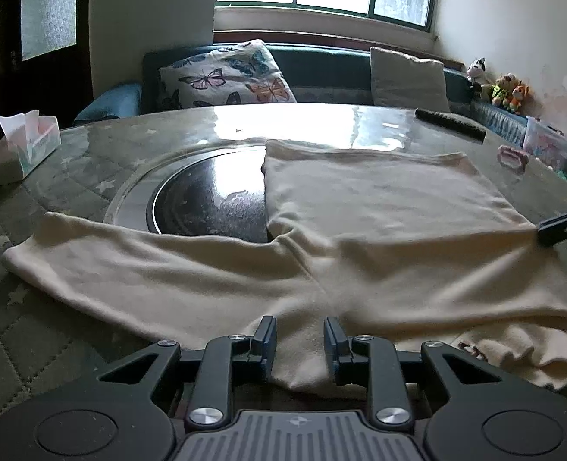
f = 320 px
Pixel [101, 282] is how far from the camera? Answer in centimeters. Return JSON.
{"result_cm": 19.4}
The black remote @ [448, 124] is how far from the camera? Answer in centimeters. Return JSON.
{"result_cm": 59.2}
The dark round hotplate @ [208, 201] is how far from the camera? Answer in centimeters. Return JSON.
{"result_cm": 29.9}
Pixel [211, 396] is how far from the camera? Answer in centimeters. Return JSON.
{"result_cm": 6.7}
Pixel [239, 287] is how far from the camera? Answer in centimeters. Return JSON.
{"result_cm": 20.1}
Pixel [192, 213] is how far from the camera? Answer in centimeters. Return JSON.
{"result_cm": 28.2}
